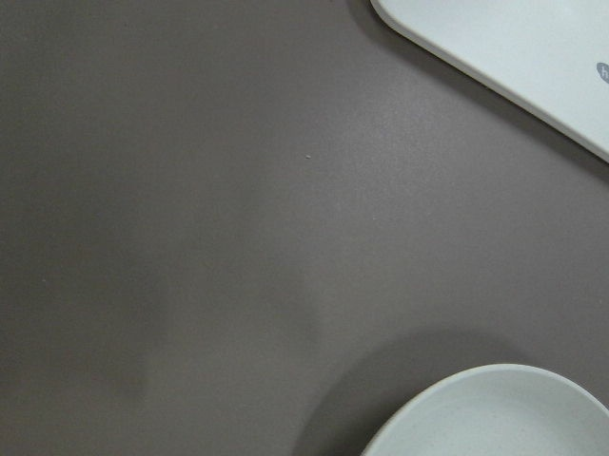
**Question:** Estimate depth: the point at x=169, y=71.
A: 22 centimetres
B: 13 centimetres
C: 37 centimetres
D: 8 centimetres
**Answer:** A

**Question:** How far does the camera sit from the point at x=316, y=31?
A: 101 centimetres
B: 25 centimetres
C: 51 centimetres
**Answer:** B

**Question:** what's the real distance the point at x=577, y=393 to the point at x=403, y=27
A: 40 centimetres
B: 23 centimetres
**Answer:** B

